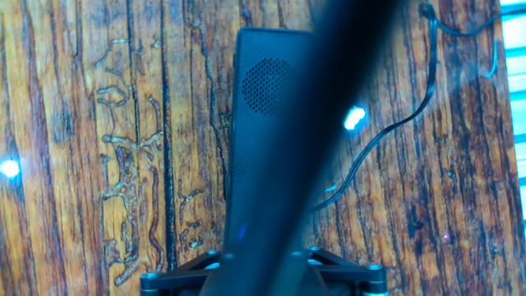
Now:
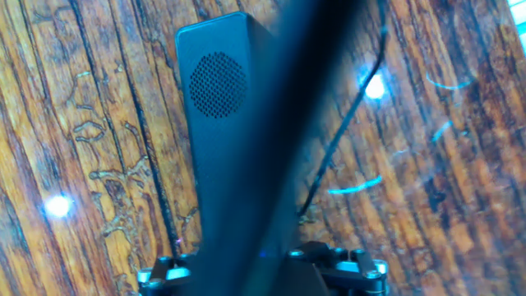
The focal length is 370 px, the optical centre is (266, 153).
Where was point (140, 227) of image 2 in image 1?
[141, 197]
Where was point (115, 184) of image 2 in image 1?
[126, 152]
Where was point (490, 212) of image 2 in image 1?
[457, 247]
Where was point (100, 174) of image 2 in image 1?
[113, 139]
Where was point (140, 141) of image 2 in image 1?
[159, 117]
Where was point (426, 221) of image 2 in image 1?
[402, 244]
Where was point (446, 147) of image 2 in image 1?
[432, 183]
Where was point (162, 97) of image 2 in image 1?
[190, 80]
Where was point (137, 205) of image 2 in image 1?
[142, 176]
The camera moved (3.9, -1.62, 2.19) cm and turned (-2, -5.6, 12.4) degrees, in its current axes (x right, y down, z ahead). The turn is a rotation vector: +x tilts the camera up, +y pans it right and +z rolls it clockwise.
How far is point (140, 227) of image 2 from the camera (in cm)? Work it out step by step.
In image 1: (141, 197)
Lens distortion: small
Corrected for the turn = (141, 197) rotated by (2, 5.6, -12.4) degrees = (191, 204)
Parallax in x = 191 - 140 = 51 px
Pixels from centre = 191 - 266 = -75 px
Depth = (focal length * move right - pixels from centre * move ahead) / parallax = (370 * 3.9 - (-75) * 2.19) / 51 = (1443 - (-164.25)) / 51 = 1607.25 / 51 = 31.5 cm
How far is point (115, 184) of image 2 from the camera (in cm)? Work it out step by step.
In image 1: (126, 152)
Lens distortion: small
Corrected for the turn = (126, 152) rotated by (2, 5.6, -12.4) degrees = (167, 165)
Parallax in x = 167 - 115 = 52 px
Pixels from centre = 167 - 266 = -99 px
Depth = (focal length * move right - pixels from centre * move ahead) / parallax = (370 * 3.9 - (-99) * 2.19) / 52 = (1443 - (-216.81)) / 52 = 1659.81 / 52 = 31.9 cm
